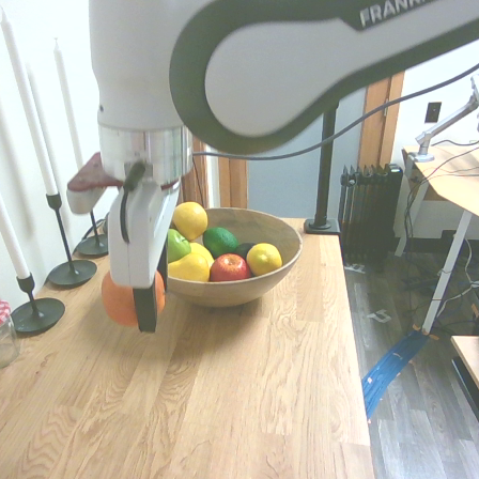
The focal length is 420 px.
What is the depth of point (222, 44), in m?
0.245
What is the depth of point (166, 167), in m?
0.378
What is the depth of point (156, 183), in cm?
38.3
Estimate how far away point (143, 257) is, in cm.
35.5
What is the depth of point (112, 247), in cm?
35.4
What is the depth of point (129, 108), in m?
0.350
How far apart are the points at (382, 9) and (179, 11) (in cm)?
15.2
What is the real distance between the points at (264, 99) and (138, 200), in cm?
13.7
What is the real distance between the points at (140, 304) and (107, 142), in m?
0.173
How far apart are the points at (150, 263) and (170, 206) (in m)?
0.119
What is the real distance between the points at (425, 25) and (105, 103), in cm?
24.0
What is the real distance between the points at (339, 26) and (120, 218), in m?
0.203
